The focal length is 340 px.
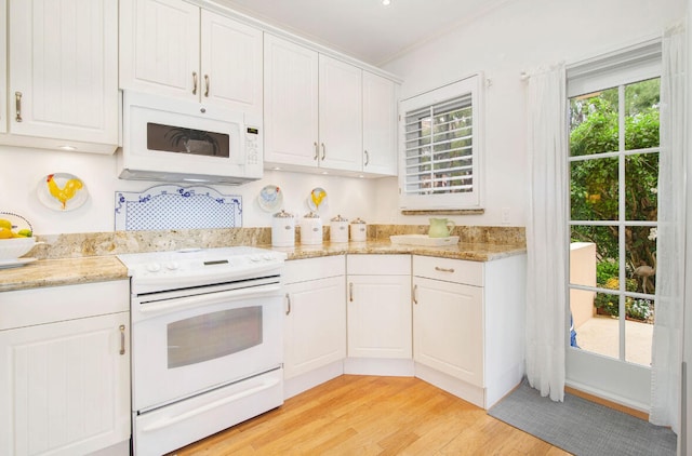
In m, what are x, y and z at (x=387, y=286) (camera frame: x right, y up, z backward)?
(0.28, -0.40, -2.29)

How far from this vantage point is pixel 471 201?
2.53 meters

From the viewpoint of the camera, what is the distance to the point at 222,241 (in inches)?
94.0

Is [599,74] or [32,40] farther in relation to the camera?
[599,74]

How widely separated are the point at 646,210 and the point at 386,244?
1.54 metres

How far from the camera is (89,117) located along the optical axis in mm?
1688

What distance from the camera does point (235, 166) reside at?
2.10m

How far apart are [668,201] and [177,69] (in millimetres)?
2673

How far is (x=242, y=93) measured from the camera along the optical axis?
2158 millimetres

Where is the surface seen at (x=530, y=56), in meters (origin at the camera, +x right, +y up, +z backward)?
(1.23, 1.14, -2.25)

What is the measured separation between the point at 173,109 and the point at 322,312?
4.87 ft

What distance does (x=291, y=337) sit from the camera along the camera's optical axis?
2.04 m

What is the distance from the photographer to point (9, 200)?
1.74 meters

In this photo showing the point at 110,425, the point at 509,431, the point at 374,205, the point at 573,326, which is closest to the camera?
the point at 110,425

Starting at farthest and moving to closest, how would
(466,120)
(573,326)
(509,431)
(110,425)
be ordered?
(466,120) > (573,326) > (509,431) > (110,425)

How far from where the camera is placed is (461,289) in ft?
6.52

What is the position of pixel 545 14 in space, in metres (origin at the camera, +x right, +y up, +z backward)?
(1.29, 1.38, -2.17)

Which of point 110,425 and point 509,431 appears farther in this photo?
point 509,431

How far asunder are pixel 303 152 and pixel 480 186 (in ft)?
4.37

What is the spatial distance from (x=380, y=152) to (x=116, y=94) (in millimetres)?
1909

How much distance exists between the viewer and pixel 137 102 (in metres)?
1.76

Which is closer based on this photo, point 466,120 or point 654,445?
point 654,445

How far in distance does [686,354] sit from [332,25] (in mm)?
2830
